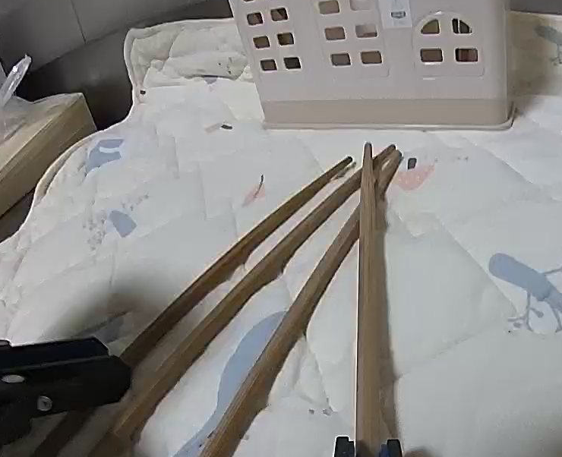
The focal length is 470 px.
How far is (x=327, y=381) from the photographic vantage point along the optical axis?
0.475 feet

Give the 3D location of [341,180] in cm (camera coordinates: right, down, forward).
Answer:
(3.2, -2.7, 25.6)

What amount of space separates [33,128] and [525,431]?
0.542 m

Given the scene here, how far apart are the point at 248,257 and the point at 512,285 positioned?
0.382ft

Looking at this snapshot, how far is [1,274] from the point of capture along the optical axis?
292 millimetres

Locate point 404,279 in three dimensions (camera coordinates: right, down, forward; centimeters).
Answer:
(4.7, 1.9, 17.5)

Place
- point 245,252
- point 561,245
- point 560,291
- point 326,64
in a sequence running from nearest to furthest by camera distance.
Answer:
1. point 560,291
2. point 561,245
3. point 245,252
4. point 326,64

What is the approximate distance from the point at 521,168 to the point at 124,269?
0.216m

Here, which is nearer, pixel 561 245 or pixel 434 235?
pixel 561 245

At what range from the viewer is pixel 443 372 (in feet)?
0.440

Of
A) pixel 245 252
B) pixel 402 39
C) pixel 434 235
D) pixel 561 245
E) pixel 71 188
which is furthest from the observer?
pixel 71 188

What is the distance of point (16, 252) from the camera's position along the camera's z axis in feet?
1.036

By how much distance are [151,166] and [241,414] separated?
258mm

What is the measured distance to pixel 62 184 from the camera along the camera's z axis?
0.384 m

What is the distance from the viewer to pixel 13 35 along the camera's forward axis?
0.587 m

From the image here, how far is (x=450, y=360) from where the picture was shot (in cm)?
13.7

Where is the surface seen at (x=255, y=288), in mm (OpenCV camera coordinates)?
(-11, 25, 194)

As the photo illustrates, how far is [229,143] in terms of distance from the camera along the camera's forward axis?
348mm

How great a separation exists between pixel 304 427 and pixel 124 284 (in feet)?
0.445

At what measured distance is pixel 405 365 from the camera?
141mm

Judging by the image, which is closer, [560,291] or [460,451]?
[460,451]

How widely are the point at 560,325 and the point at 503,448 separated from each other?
0.173ft

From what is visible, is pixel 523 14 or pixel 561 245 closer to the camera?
pixel 561 245
